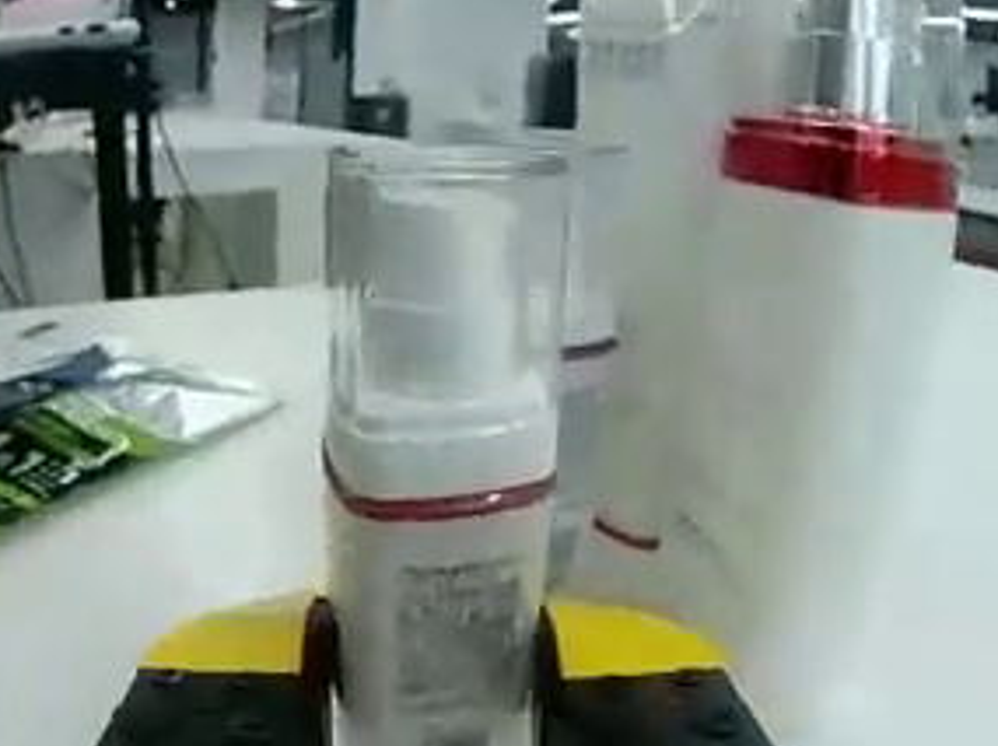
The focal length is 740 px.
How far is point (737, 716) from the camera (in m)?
0.072
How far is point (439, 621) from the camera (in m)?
0.087
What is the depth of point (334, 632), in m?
0.099
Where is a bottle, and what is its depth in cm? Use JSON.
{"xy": [442, 243], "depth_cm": 8.2}
